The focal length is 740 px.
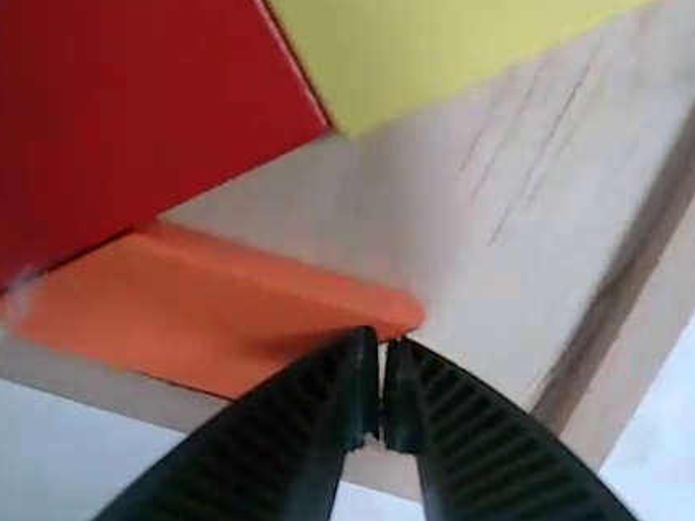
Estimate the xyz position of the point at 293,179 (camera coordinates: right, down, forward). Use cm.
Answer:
(-0.9, -1.3, 12.2)

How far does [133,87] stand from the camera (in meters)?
0.111

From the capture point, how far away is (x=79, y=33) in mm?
108

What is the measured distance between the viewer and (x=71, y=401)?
147 mm

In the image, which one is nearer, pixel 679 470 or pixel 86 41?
pixel 86 41

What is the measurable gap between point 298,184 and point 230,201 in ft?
0.039

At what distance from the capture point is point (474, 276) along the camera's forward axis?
0.420 feet

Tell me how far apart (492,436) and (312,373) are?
30 millimetres

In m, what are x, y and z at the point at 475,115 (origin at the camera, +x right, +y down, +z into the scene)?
(0.020, -0.023, 0.115)

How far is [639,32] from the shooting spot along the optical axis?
10.7 centimetres

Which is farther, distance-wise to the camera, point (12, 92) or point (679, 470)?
point (679, 470)

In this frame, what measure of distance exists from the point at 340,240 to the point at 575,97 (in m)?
0.044

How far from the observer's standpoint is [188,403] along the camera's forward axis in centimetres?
14.0

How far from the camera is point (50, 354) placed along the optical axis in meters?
0.137

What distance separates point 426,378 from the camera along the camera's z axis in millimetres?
115

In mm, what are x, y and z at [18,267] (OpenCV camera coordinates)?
(-55, 1, 128)

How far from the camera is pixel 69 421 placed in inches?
5.89

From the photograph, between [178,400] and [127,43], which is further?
[178,400]

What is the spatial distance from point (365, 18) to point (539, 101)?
0.099ft

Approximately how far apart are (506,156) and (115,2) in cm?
6.2
